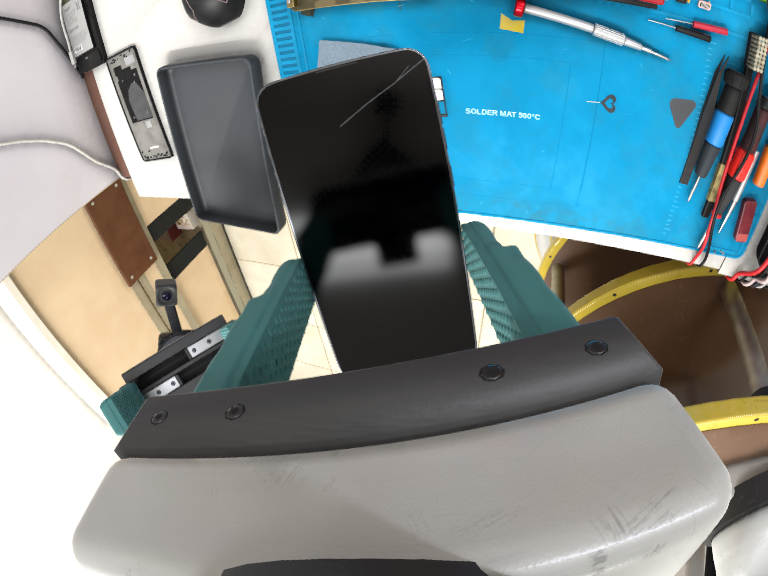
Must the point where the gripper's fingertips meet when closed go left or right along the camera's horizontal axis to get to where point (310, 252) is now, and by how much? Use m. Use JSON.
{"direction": "left", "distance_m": 0.035}

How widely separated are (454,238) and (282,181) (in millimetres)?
81

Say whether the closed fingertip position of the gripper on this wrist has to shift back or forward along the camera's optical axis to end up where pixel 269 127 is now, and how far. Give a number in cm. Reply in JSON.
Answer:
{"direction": "back", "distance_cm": 3.1}

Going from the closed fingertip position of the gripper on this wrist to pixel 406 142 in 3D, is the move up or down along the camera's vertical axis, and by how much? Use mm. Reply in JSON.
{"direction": "up", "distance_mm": 50}

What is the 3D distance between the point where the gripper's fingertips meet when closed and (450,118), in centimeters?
17.4

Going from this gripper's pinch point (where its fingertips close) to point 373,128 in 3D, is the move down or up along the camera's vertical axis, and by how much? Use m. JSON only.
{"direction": "up", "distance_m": 0.055}

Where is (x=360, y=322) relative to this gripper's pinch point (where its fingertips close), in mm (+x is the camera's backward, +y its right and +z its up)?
(-10, -12, -29)

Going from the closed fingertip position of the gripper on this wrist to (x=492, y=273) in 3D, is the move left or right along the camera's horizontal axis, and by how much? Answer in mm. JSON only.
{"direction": "right", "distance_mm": 35}

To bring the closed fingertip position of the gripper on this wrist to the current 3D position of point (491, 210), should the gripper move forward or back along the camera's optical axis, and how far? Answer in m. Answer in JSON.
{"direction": "forward", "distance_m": 0.155}

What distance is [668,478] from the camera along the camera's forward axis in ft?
0.122

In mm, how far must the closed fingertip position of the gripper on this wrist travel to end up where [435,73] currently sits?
182

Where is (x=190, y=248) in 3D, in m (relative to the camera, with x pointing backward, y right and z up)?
(-1.539, -0.828, 0.169)

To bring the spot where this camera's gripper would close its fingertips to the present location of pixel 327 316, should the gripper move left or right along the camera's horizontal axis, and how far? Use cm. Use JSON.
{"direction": "left", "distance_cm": 2.9}

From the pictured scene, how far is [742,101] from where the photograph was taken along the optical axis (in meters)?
0.182

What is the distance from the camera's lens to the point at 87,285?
3.451 feet

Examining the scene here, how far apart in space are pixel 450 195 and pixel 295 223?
0.070 m

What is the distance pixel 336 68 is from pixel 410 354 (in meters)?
0.143

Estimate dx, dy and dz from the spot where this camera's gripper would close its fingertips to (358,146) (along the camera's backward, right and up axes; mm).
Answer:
(27, -11, 48)

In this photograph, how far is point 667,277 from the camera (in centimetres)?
42.8

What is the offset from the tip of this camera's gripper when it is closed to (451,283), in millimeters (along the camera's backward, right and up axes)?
(0, 32, -9)
